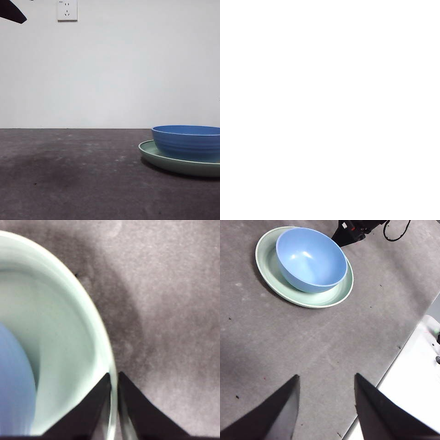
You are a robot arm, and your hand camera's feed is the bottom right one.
- How far off is the point at (x=384, y=339) from whoever took this picture (centimetres)?
- 44 centimetres
- Estimate the distance between the camera and the point at (x=305, y=279). I need it in centimetres.
- 42 centimetres
- How far does the camera sit from the plate located at (x=302, y=298) (centimetres)?
- 40 centimetres
- What is the distance between the point at (x=305, y=279) and the bowl located at (x=311, y=258), measured point to point (centimetres)?
- 6 centimetres
- is the point at (x=220, y=304) nearer to camera compared to the point at (x=241, y=250)
- yep
- How far does the camera sit from the bowl located at (x=311, y=258) (centimetres)?
- 45 centimetres
- Order the point at (x=236, y=299) and the point at (x=264, y=247) by distance to the camera: which is closest?
- the point at (x=236, y=299)
